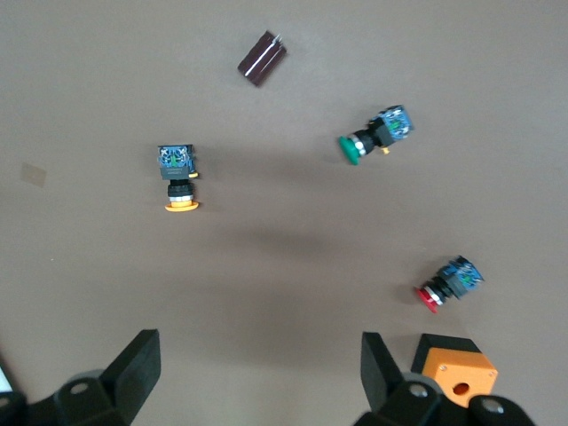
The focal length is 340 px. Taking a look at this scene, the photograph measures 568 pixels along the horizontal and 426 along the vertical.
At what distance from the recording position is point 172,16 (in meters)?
0.374

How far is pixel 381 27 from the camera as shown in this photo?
1.231 feet

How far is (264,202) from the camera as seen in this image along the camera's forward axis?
43.6 cm

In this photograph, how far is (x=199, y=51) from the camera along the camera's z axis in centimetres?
38.4

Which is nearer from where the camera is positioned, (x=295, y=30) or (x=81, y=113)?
(x=295, y=30)

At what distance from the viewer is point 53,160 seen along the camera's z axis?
1.384 feet

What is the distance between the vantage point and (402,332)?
1.612 ft

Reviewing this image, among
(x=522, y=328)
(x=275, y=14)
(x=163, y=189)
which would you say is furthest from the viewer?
(x=522, y=328)

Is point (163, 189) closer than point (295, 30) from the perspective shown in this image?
No

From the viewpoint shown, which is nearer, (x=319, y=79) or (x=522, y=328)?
(x=319, y=79)

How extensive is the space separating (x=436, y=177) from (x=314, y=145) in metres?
0.156

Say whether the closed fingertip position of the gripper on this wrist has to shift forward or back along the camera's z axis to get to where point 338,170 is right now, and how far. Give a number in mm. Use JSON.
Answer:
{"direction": "forward", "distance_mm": 259}

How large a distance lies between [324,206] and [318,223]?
0.078 feet

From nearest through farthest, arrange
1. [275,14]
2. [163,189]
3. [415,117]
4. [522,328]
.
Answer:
[275,14] < [415,117] < [163,189] < [522,328]

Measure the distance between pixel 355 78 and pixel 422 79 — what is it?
0.254ft

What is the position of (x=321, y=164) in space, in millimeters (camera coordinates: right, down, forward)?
(43, -61, 421)

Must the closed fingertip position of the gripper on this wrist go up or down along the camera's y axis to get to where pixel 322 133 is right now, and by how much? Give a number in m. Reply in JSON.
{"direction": "up", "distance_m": 0.156}

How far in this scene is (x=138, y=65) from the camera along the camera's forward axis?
389 mm

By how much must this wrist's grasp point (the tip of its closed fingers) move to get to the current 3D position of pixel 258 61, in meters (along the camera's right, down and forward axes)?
(-0.019, -0.223, 0.201)

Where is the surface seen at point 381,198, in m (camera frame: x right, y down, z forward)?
(0.120, -0.020, 0.433)

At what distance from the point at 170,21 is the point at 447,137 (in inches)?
13.56

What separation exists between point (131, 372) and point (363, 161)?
354 mm

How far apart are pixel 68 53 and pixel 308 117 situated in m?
0.282

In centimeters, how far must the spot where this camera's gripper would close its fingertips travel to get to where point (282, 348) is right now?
36.3

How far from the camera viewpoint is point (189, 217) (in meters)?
0.443

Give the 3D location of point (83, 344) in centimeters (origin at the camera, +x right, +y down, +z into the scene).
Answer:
(-29.8, 19.2, 50.1)

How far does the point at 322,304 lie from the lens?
479mm
